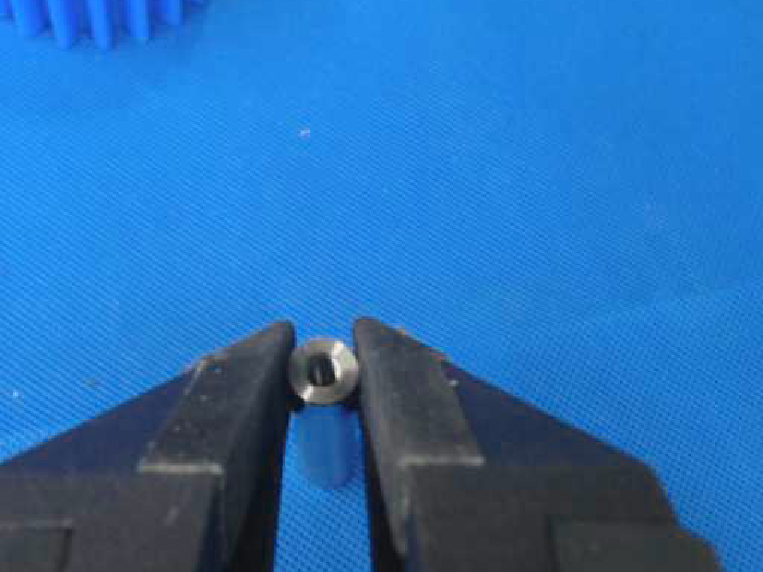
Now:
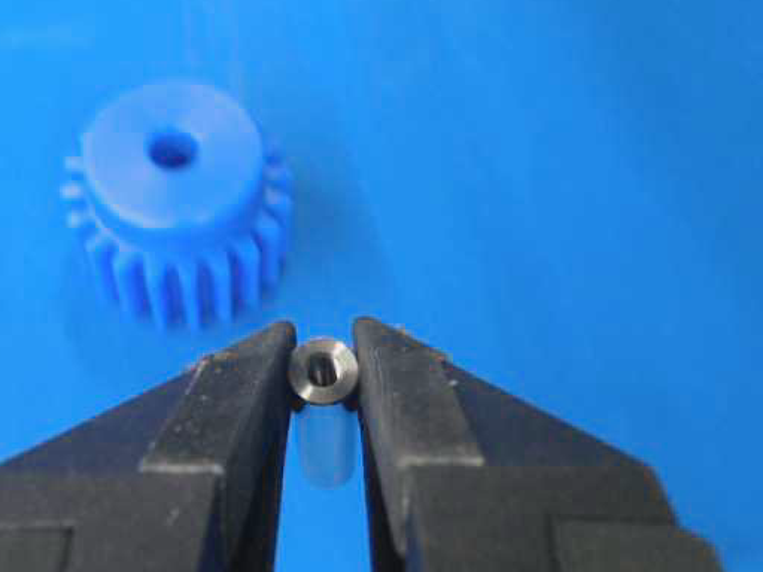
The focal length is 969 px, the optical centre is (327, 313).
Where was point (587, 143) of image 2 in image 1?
out of view
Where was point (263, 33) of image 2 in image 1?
out of view
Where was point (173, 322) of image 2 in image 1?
[79, 43]
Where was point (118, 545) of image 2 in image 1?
on the gripper
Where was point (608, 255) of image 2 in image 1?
out of view
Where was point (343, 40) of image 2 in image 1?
out of view
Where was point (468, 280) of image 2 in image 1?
[429, 1]
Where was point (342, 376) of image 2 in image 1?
moved
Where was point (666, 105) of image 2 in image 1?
out of view
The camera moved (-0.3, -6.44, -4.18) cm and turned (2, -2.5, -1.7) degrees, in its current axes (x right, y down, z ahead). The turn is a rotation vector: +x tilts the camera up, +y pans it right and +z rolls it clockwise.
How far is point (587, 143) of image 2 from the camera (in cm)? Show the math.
Match in image 1: out of view, so can't triangulate
Depth by eye ≈ 33.8 cm
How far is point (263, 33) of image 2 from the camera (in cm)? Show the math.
Match in image 1: out of view, so can't triangulate
Depth by eye ≈ 34.7 cm
